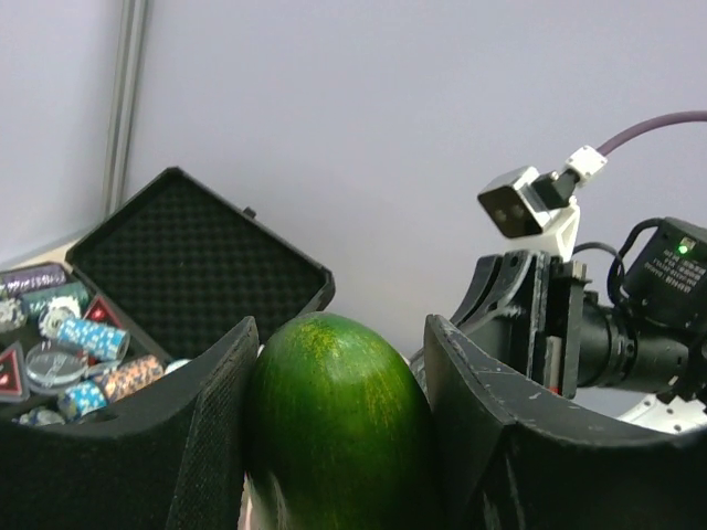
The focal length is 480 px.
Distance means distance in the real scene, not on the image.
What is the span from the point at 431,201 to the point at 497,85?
18.4 cm

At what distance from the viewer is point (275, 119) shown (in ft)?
2.44

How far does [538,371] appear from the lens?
27.2 centimetres

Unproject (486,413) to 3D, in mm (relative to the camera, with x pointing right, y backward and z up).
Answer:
(23, -84, -26)

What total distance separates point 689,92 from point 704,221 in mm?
170

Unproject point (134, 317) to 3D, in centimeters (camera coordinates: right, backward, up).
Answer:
(-28.4, -61.0, -6.8)

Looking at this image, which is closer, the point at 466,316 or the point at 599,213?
the point at 466,316

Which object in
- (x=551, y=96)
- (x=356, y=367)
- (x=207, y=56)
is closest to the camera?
(x=356, y=367)

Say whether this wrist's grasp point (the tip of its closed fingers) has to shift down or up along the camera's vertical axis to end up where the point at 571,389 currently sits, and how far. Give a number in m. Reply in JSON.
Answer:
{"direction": "down", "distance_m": 0.051}

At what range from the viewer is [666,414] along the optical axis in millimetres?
508

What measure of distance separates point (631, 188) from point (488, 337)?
485 mm

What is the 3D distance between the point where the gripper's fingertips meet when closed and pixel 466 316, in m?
0.17

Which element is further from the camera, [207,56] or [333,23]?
[207,56]

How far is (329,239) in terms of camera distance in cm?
79.7

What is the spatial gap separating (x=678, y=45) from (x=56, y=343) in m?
0.80

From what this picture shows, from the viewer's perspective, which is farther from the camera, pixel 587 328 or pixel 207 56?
pixel 207 56

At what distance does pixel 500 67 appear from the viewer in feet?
2.07

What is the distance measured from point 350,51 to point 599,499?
2.311 ft

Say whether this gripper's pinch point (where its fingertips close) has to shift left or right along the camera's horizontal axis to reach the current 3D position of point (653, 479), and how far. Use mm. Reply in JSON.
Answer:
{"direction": "right", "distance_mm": 31}

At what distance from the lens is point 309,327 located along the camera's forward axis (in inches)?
4.68

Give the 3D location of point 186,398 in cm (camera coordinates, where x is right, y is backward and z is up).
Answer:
(-3.0, -8.4, -2.4)

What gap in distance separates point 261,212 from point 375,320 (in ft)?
0.89

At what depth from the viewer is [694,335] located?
0.32 metres

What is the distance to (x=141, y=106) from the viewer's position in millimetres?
799

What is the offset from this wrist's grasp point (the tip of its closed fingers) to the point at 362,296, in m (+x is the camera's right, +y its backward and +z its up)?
(0.018, -0.673, -0.035)

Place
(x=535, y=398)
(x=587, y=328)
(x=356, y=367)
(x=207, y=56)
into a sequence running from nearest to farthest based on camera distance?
1. (x=535, y=398)
2. (x=356, y=367)
3. (x=587, y=328)
4. (x=207, y=56)

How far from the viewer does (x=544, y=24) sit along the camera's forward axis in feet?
1.97
